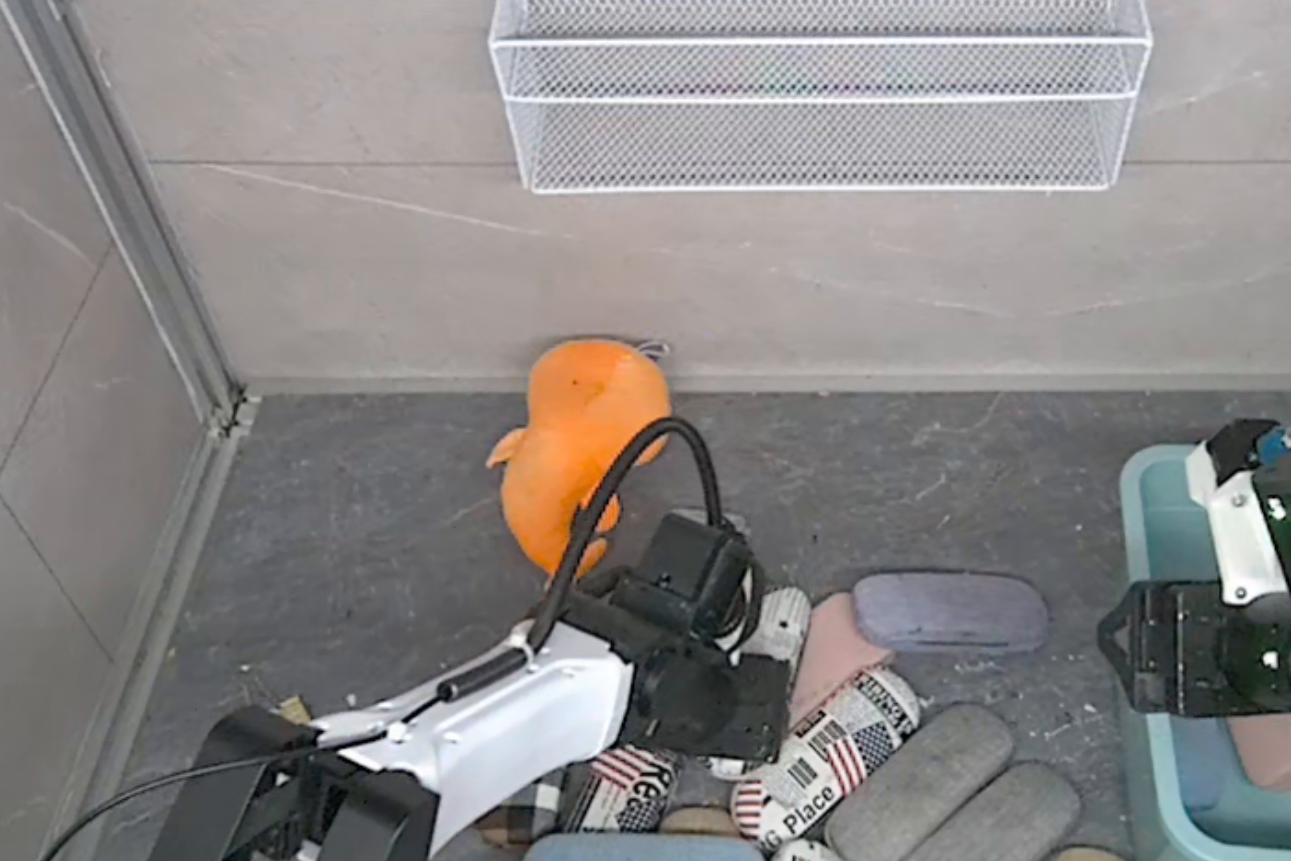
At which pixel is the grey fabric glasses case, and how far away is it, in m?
(1003, 834), 0.916 m
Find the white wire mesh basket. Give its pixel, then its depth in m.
(618, 81), 0.901 m
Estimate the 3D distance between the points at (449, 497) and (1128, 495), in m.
0.575
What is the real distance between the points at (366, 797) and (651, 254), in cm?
75.0
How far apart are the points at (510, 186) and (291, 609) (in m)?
0.390
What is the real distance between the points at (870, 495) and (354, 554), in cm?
43.6
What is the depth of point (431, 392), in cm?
123.6
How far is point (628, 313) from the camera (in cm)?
120.3
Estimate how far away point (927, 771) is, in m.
0.946
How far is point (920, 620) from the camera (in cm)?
100.1
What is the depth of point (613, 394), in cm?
111.2
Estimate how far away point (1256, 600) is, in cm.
65.8
